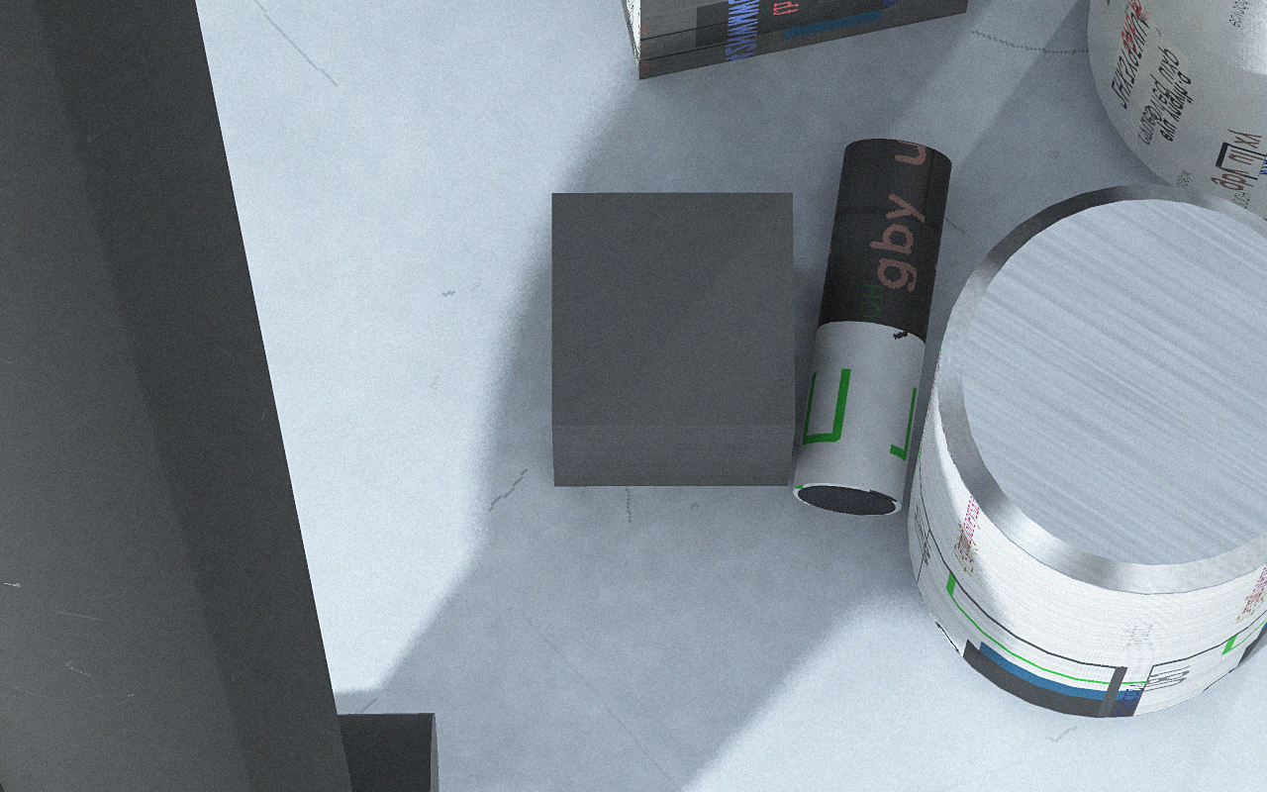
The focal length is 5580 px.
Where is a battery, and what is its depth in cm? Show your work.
Pixel: (872, 328)
Edges: (844, 513), (899, 141)
Apparent span = sqrt((899 - 844)^2 + (513 - 141)^2) = 376 px
Real span ≈ 7.2 cm
Depth = focal length * real span / apparent span = 5580 * 7.2 / 376 = 106.9 cm
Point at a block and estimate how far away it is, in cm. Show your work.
Pixel: (672, 339)
Edges: (552, 339), (794, 339)
Apparent span = 794 - 552 = 242 px
Real span ≈ 4.5 cm
Depth = focal length * real span / apparent span = 5580 * 4.5 / 242 = 103.8 cm
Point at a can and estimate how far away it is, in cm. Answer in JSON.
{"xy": [1102, 454], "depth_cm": 96.5}
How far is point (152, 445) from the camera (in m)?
0.588
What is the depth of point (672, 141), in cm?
109.5
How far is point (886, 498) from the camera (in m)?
1.059
